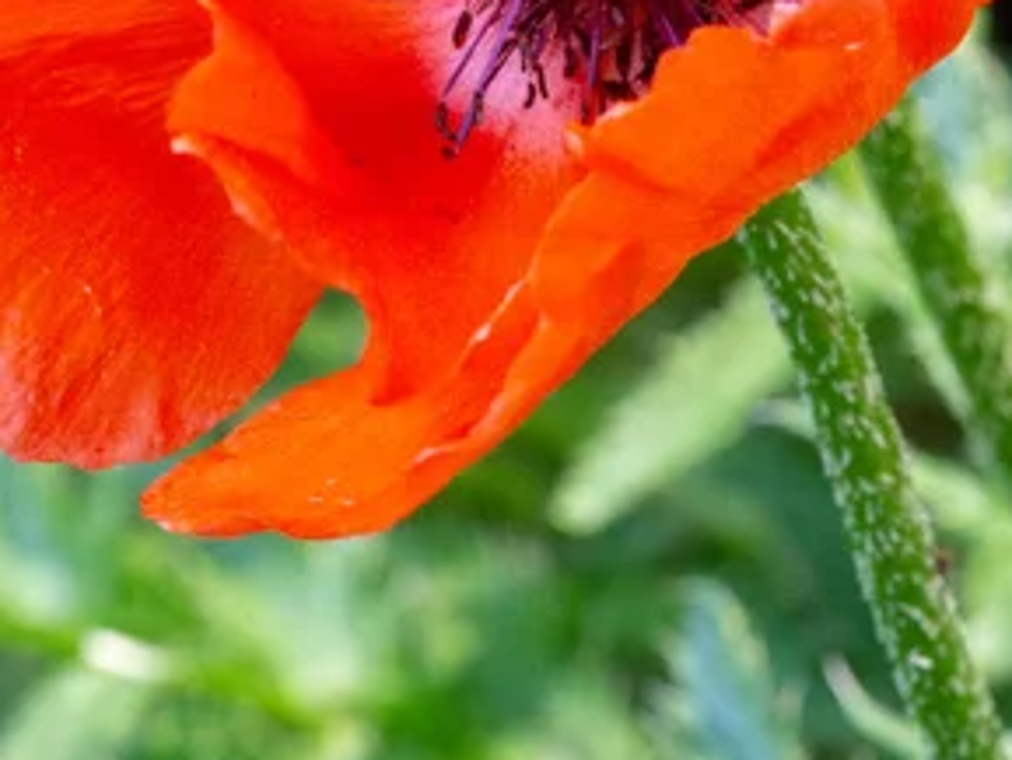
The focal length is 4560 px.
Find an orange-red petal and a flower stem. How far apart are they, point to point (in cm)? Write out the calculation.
Orange-red petal: at (562, 285), depth ≈ 24.5 cm
Flower stem: at (880, 495), depth ≈ 27.0 cm
Difference in the image plane ≈ 2.4 cm
Depth difference = 27.0 - 24.5 = 2.5 cm
Straight-line distance = sqrt(difference in the image plane^2 + depth difference^2) = sqrt(2.4^2 + 2.5^2) = 3.5 cm
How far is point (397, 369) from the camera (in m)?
0.268
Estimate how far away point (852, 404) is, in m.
0.268
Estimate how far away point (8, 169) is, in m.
0.279
